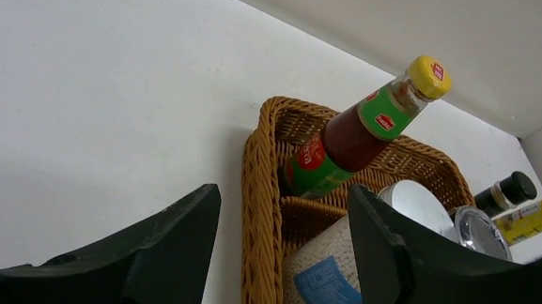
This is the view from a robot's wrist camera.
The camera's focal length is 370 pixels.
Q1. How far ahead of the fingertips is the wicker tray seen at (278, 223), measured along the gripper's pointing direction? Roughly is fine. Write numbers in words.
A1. six centimetres

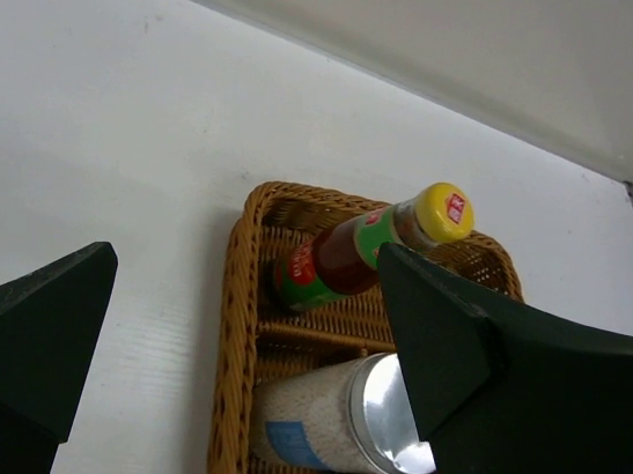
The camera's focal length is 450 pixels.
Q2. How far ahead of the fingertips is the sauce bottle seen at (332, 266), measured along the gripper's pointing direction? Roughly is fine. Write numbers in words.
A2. eight centimetres

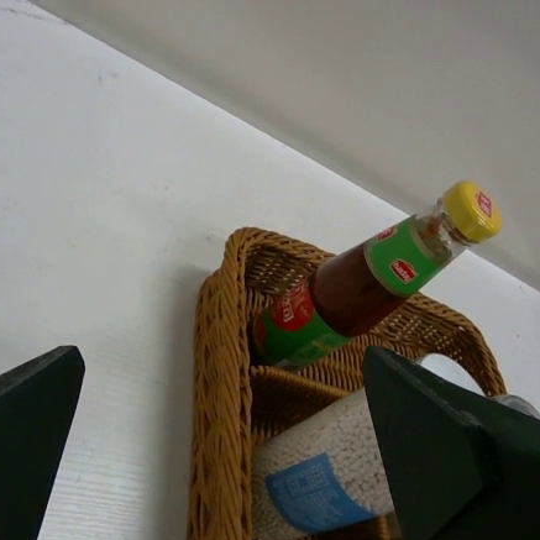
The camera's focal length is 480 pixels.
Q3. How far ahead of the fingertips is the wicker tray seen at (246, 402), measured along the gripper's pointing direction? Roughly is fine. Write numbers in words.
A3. five centimetres

